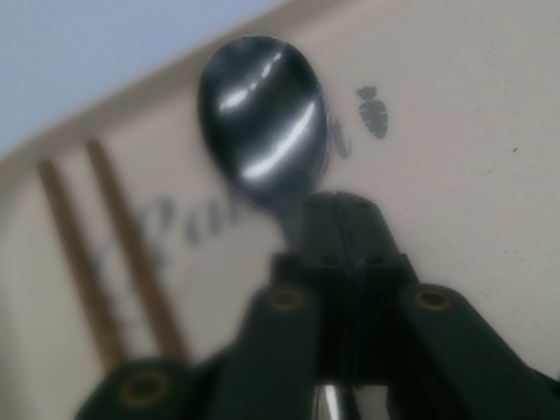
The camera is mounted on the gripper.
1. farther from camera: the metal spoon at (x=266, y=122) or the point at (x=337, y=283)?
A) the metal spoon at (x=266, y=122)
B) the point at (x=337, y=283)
A)
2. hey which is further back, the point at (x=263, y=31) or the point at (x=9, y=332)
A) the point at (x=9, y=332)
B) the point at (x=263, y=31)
B)
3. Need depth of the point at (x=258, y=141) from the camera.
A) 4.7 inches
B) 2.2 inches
A)
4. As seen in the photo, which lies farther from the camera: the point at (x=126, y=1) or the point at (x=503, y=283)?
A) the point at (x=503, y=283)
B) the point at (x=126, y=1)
B)
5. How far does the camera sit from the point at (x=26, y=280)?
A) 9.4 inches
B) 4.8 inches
B)
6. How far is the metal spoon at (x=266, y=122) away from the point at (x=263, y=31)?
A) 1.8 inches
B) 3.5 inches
A)
